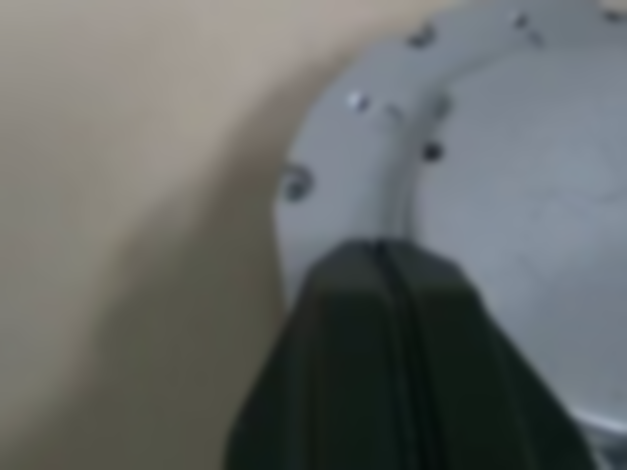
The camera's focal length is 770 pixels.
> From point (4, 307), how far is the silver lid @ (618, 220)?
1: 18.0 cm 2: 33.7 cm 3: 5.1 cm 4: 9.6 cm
4: 9.6 cm
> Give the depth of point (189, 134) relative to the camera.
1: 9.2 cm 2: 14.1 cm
2: 14.1 cm
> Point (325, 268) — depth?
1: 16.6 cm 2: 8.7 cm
2: 8.7 cm
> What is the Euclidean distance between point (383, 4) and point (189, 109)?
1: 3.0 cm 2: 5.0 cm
2: 5.0 cm
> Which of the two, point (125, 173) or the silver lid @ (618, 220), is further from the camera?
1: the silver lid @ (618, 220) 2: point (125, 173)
2: point (125, 173)
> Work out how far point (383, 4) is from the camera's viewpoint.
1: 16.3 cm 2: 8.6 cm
1: 16.3 cm
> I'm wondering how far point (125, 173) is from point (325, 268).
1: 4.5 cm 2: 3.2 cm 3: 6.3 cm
3: 6.3 cm
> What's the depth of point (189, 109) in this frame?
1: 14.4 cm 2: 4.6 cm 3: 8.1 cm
1: 14.4 cm
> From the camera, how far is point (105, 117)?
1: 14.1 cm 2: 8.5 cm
1: 14.1 cm
